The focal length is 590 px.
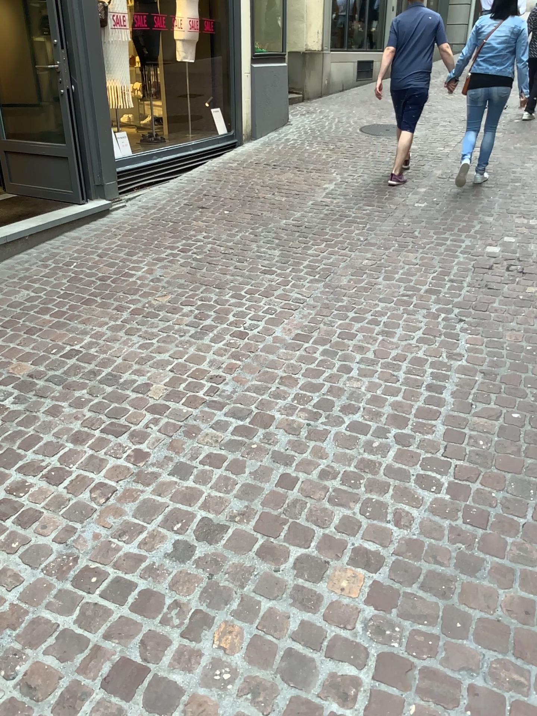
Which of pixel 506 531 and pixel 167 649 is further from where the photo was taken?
pixel 506 531

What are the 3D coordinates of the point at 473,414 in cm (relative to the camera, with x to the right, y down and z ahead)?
(89, 28, 256)

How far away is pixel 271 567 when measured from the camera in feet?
6.20

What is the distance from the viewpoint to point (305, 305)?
3.56 metres

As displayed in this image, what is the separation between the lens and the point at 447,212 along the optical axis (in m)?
4.93

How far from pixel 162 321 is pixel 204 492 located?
4.69 feet

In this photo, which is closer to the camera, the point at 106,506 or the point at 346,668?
the point at 346,668

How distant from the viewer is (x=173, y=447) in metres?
2.45

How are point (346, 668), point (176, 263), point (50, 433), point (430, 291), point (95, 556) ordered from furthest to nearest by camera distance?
point (176, 263), point (430, 291), point (50, 433), point (95, 556), point (346, 668)

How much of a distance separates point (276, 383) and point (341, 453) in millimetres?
581

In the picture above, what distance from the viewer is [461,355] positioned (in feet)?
9.82

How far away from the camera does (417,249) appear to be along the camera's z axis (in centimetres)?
429

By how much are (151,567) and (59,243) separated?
10.7ft

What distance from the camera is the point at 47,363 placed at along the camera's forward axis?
3.04 metres

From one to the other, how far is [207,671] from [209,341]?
73.1 inches

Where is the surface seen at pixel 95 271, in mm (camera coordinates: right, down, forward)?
(-1179, -540, 4066)

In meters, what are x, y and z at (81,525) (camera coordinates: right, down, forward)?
(-0.65, 0.62, 2.08)

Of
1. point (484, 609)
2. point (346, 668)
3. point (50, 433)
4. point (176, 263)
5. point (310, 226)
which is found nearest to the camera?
point (346, 668)

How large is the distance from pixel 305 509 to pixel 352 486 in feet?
0.69

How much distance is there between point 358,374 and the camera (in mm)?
2871

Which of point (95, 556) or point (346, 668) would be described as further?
point (95, 556)

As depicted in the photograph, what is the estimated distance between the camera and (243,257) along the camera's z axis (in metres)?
4.24

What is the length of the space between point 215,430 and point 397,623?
112cm
